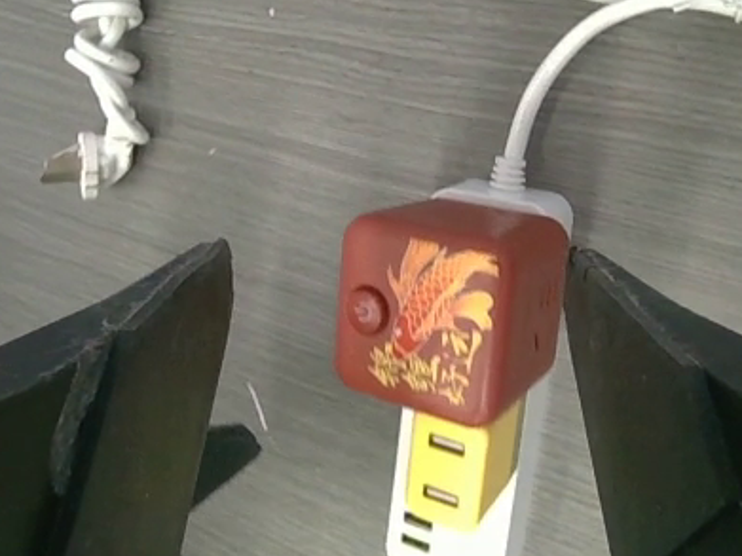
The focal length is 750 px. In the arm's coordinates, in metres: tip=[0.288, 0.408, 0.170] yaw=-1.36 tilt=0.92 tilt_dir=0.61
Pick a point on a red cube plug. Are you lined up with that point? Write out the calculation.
Red cube plug: pixel (452, 302)
Where the gripper would land, going straight down: (514, 228)
Gap right in the image ~ -0.014 m
Gap up in the image ~ -0.021 m
Image right, in the arm's axes = (cos(yaw), sin(yaw)) = (cos(-1.36), sin(-1.36)) = (0.209, -0.978)
Image up, in the arm's axes = (-sin(yaw), cos(yaw)) = (0.978, 0.209)
Move = gap right * image right + gap up * image up = -0.014 * (0.209, -0.978) + (-0.021) * (0.978, 0.209) = (-0.023, 0.009) m
Goal = tip + move = (0.288, 0.408) + (-0.023, 0.009) = (0.265, 0.417) m
Length of the move = sqrt((-0.023)**2 + 0.009**2) = 0.025 m
Lined up (within 0.02 m)? 0.025 >= 0.02, so no
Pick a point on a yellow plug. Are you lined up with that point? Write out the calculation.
Yellow plug: pixel (462, 473)
Where the gripper would land, going straight down: (514, 228)
Gap right in the image ~ -0.017 m
Gap up in the image ~ -0.078 m
Image right, in the arm's axes = (cos(yaw), sin(yaw)) = (cos(-1.36), sin(-1.36)) = (0.209, -0.978)
Image up, in the arm's axes = (-sin(yaw), cos(yaw)) = (0.978, 0.209)
Move = gap right * image right + gap up * image up = -0.017 * (0.209, -0.978) + (-0.078) * (0.978, 0.209) = (-0.080, 0.000) m
Goal = tip + move = (0.288, 0.408) + (-0.080, 0.000) = (0.208, 0.408) m
Length of the move = sqrt((-0.080)**2 + 0.000**2) = 0.080 m
Lined up (within 0.02 m)? 0.080 >= 0.02, so no
